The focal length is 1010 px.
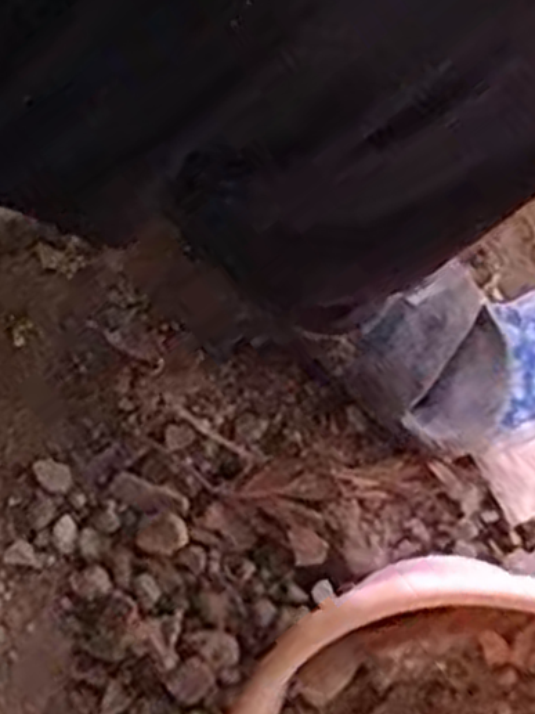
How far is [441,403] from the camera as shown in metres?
0.709

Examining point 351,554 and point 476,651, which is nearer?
point 476,651

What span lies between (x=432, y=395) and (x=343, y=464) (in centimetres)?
7.7

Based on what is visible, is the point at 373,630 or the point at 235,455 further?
the point at 235,455

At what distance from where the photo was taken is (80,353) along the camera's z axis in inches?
29.52

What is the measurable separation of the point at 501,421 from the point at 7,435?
357 millimetres

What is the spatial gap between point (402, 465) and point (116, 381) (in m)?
0.212

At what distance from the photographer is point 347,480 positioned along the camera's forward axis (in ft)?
2.337

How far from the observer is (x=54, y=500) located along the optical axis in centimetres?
74.3

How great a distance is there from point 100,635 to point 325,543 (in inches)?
6.84

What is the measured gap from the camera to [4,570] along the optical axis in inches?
28.79

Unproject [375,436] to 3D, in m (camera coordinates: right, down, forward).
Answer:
(0.073, 0.054, 0.717)

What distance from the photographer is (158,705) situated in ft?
2.370

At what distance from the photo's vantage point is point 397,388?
69.9cm

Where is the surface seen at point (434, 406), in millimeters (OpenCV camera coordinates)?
(113, 33, 710)

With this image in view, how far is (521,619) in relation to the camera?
568mm

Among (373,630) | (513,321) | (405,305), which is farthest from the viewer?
(513,321)

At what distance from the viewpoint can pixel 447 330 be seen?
2.303 feet

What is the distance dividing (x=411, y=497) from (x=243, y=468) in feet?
0.382

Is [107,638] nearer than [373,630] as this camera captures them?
No

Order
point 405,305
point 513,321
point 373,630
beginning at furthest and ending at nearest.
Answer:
point 513,321 → point 405,305 → point 373,630

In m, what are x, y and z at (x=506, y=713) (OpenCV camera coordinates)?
(0.127, 0.190, 0.576)

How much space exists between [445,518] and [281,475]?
4.63 inches
